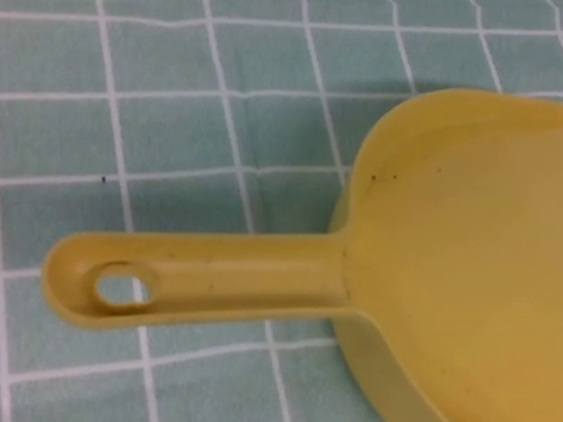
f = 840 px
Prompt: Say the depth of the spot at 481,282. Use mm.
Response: 409 mm

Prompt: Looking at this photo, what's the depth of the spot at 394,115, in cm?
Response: 40.6 cm

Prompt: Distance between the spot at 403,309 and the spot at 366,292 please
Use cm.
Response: 1.9 cm

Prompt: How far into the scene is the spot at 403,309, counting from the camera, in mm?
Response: 389 mm

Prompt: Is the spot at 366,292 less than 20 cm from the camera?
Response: Nope

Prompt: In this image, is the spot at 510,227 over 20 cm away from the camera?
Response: Yep

